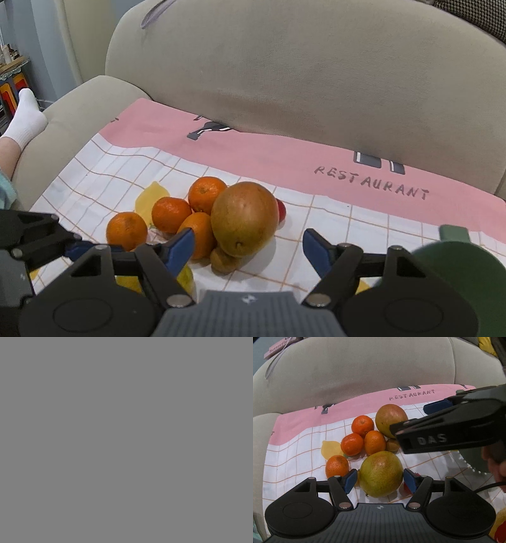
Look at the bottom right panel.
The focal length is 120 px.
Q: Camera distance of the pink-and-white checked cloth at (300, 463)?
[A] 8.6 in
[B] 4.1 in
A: A
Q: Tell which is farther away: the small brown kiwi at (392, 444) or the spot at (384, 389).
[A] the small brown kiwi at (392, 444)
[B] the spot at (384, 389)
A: B
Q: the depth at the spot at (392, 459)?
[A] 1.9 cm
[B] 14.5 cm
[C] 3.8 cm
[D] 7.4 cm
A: B
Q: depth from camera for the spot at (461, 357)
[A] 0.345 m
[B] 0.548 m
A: A
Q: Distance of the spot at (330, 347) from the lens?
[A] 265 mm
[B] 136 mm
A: A
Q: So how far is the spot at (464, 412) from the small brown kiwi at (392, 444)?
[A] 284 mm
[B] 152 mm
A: B
